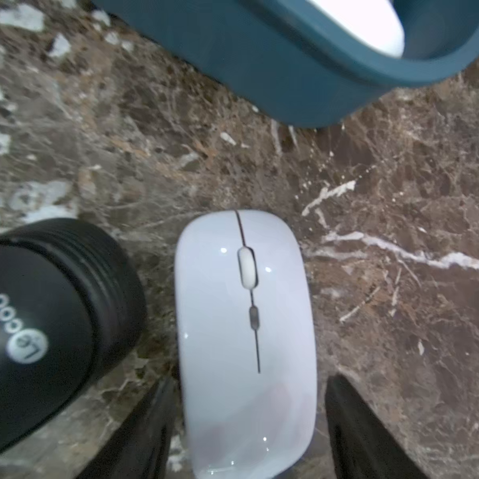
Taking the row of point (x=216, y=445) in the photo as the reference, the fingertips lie above it.
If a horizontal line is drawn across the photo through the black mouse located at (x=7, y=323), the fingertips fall below it.
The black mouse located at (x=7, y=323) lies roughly 8 cm from the fingertips.
